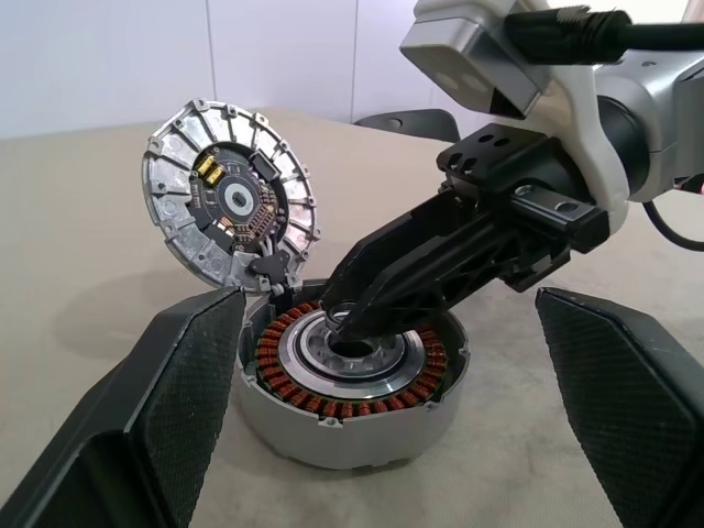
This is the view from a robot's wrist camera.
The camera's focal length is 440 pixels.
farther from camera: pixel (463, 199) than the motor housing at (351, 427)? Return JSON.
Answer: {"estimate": true}
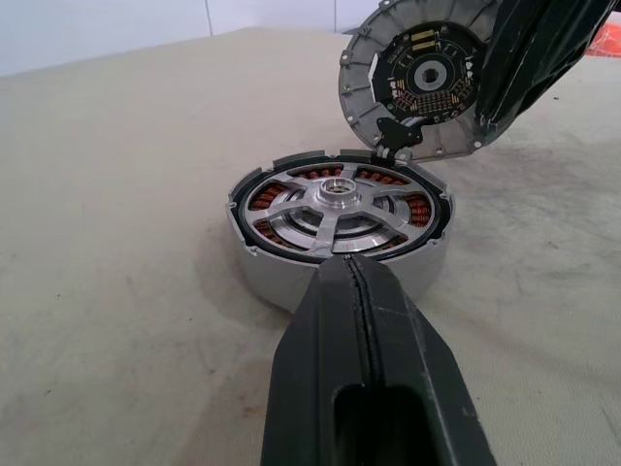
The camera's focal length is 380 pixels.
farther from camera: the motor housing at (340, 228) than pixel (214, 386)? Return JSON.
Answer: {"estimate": true}
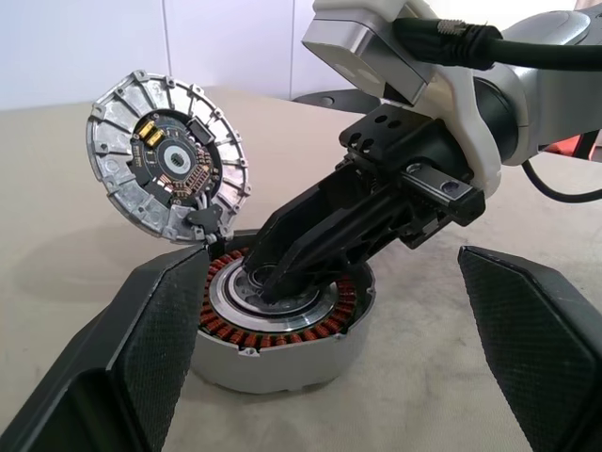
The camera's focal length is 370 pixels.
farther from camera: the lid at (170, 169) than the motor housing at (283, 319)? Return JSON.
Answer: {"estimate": true}
